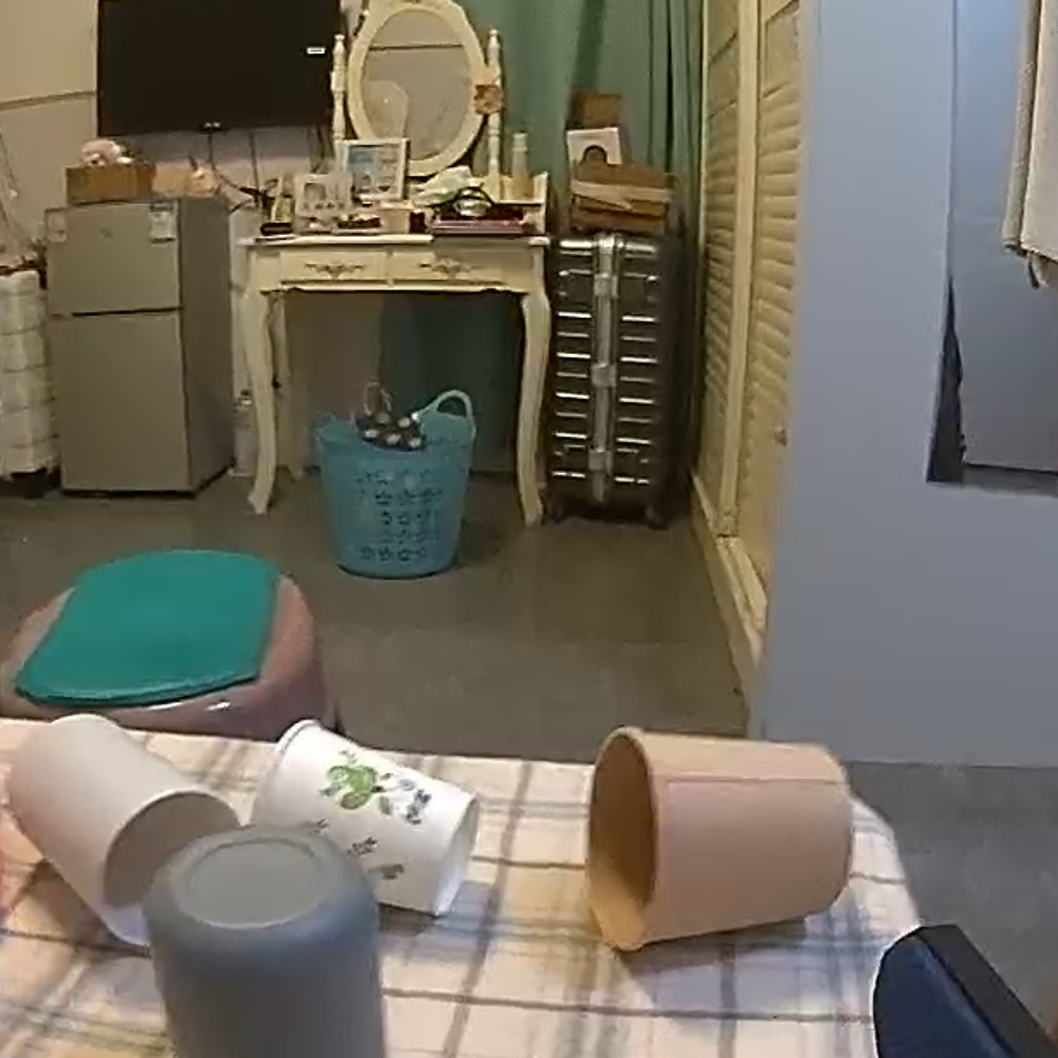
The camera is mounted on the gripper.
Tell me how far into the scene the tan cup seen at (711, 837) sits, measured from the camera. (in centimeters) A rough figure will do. 38 centimeters.
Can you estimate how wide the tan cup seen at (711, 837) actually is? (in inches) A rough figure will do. The tan cup seen at (711, 837): about 3 inches.
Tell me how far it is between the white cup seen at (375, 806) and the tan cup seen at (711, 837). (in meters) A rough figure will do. That's roughly 0.13 meters.
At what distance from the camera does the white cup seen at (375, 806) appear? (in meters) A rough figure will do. It's about 0.43 meters away.
